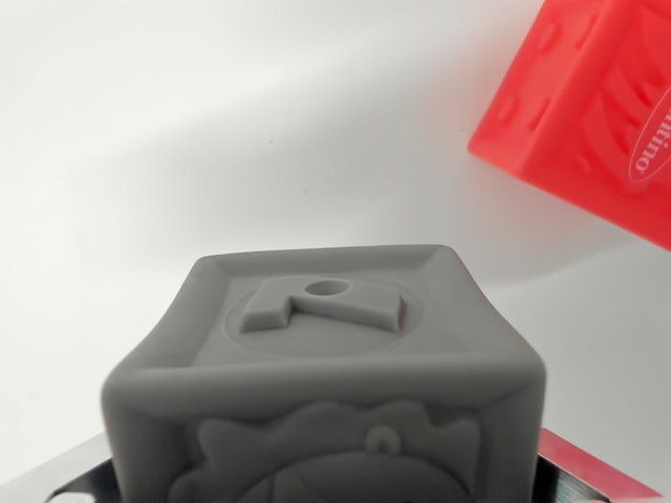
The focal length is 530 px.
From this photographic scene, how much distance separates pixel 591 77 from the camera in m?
0.124

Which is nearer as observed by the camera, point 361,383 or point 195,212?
point 361,383

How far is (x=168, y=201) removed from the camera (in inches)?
7.30

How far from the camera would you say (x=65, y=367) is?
20.4cm

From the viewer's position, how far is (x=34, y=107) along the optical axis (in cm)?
17.6

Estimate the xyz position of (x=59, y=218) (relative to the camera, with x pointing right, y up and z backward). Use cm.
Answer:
(-9.9, 1.2, -18.7)

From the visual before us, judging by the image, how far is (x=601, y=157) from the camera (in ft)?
0.424

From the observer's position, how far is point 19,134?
0.179m

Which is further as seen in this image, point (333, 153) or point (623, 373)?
point (623, 373)

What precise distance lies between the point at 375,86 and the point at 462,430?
0.418ft

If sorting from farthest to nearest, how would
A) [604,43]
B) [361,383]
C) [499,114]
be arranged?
[499,114]
[604,43]
[361,383]

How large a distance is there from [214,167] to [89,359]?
9.0 centimetres

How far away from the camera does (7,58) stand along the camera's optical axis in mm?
172

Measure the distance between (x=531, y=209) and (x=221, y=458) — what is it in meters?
0.147

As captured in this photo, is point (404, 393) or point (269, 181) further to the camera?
point (269, 181)

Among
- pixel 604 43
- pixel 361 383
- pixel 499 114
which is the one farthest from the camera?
pixel 499 114

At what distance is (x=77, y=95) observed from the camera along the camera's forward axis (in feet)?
0.575

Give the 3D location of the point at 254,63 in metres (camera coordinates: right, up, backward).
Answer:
(-0.029, 0.061, -0.172)

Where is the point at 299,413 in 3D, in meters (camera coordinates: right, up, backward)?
(-0.006, -0.021, -0.071)

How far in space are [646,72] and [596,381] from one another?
0.415 ft

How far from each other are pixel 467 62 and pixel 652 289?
0.352ft

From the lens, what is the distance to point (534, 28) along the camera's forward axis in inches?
6.53

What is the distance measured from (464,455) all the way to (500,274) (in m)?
0.125
